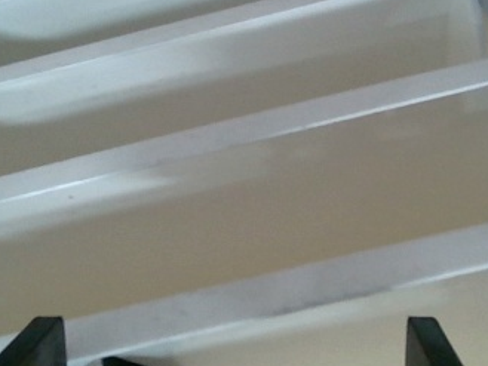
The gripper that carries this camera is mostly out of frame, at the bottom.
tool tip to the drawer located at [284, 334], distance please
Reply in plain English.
The Euclidean distance from the gripper fingertips to the drawer located at [284, 334] is 0.7 in.
